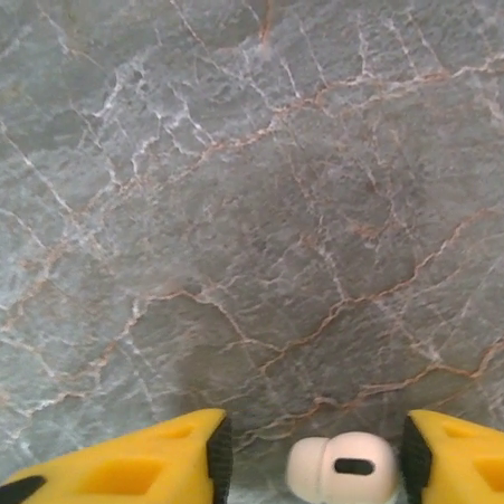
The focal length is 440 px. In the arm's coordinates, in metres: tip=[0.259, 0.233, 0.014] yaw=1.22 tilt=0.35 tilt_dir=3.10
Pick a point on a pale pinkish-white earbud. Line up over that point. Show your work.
Pale pinkish-white earbud: at (344, 469)
Spot straight below the gripper: (319, 428)
Error right in the image ≈ 0.006 m
Error up in the image ≈ -0.004 m
Image right, in the arm's axes = (cos(yaw), sin(yaw)) = (cos(1.22), sin(1.22)) = (0.344, 0.939)
Image up, in the arm's axes = (-sin(yaw), cos(yaw)) = (-0.939, 0.344)
Move = error right · image right + error up · image up = 0.006 · (0.344, 0.939) + (-0.004) · (-0.939, 0.344) = (0.006, 0.004) m
Goal = tip + move = (0.259, 0.233) + (0.006, 0.004) = (0.265, 0.237) m
Length of the move = √(0.006² + 0.004²) = 0.007 m
Lined up before moving (within 0.02 m)? 0.007 < 0.02, so yes
